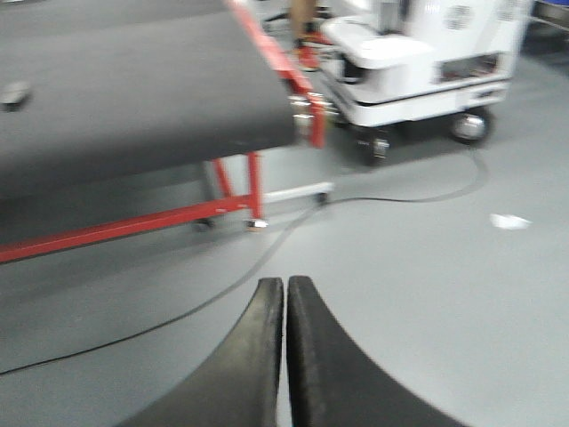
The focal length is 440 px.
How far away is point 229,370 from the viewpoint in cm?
7.3

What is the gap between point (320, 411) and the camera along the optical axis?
0.199ft

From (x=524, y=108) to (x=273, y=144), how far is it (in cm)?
213.8

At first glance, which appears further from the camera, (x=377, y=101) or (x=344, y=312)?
(x=377, y=101)

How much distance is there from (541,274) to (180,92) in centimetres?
130.9

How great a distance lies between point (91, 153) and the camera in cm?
70.9

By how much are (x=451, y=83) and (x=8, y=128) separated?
1652mm

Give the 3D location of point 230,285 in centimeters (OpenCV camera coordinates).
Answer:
(-17.9, 28.6, 146.8)

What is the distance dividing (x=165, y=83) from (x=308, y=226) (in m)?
0.967

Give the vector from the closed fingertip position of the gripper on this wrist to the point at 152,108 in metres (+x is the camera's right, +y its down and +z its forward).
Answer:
(-0.231, -0.190, 0.652)

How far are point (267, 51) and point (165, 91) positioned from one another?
0.265 meters

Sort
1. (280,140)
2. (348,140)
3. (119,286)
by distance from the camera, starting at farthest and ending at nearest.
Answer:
(348,140)
(119,286)
(280,140)

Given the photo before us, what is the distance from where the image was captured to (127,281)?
1.490m

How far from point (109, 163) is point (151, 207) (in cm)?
108.9

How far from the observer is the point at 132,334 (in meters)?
1.326

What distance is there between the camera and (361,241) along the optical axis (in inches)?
63.89

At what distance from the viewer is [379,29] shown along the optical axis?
5.931ft

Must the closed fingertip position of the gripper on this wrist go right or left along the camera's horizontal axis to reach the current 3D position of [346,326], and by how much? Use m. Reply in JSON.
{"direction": "right", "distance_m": 0.188}

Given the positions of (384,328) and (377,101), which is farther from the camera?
(377,101)

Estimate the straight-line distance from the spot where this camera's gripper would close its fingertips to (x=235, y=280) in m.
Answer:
1.396

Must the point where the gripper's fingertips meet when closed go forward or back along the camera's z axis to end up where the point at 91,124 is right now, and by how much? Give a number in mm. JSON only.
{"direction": "forward", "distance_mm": 616}

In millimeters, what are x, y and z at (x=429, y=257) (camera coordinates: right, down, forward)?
(511, 203, 1545)

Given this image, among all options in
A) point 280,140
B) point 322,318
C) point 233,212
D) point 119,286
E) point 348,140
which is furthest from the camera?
point 348,140

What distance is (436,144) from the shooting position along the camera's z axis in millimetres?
2145

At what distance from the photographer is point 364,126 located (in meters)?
1.954

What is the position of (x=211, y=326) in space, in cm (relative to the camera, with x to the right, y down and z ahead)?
(-22.2, 38.6, 134.2)

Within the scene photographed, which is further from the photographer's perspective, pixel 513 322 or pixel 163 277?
pixel 163 277
